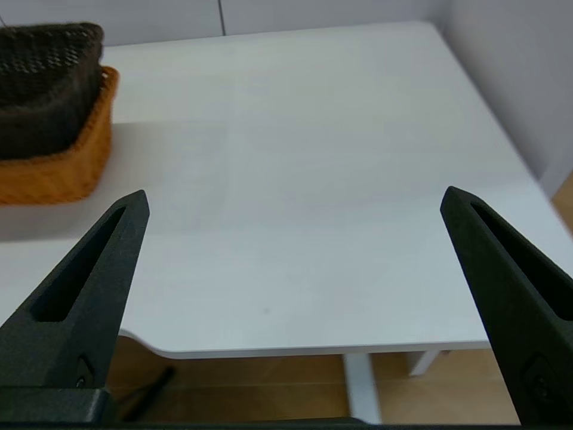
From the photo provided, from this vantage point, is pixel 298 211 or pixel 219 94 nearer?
pixel 298 211

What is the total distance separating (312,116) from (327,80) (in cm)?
9.2

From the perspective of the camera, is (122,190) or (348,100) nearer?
(122,190)

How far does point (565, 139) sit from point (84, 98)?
0.519m

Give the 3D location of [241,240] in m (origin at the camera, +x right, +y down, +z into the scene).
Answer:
(-0.046, 0.026, 0.390)

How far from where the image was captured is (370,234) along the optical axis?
38.8 cm

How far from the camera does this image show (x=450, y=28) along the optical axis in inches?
26.31

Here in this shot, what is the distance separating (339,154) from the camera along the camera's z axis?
0.468m

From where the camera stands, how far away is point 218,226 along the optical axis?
1.322 ft

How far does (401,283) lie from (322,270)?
0.070 metres

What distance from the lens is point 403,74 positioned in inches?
22.78

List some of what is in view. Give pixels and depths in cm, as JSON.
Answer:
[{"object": "tan basket", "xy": [6, 177], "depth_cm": 38.1}, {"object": "table leg", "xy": [362, 383], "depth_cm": 88.6}]

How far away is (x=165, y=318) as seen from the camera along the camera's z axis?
0.335 meters

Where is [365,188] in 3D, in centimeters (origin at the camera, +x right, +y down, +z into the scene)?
(8.5, -2.9, 42.9)

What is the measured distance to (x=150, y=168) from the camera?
0.468m

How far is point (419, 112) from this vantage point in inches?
20.27

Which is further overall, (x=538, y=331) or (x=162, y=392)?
(x=162, y=392)

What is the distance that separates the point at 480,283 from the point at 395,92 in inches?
19.25
